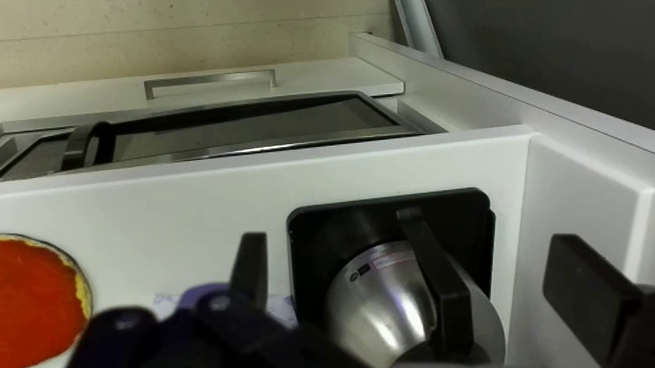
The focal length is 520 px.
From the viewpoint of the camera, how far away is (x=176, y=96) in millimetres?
951

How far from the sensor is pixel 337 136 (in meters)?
0.631

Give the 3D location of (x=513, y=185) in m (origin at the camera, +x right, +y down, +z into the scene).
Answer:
(0.200, 0.002, 0.569)

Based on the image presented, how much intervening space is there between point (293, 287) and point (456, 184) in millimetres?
203

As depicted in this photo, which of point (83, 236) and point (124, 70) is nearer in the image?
point (83, 236)

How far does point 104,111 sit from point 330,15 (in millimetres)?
657

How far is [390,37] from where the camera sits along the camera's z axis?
1367 mm

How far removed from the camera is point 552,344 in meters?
0.556

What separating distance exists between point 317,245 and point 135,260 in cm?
18.4

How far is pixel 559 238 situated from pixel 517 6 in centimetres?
88.5

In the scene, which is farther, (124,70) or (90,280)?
(124,70)

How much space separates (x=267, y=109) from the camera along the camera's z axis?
85.7 cm

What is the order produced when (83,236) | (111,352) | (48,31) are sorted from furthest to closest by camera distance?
(48,31) → (83,236) → (111,352)

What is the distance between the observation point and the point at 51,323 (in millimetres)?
510

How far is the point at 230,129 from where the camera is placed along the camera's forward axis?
78.0 centimetres

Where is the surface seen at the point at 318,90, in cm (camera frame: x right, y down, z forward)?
(-1.6, -16.8, 93.0)

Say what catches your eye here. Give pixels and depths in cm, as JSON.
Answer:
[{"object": "white side panel", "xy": [581, 186], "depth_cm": 48.3}, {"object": "shiny metal pot", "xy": [383, 299], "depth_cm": 47.2}]

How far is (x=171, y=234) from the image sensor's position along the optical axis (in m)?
0.508
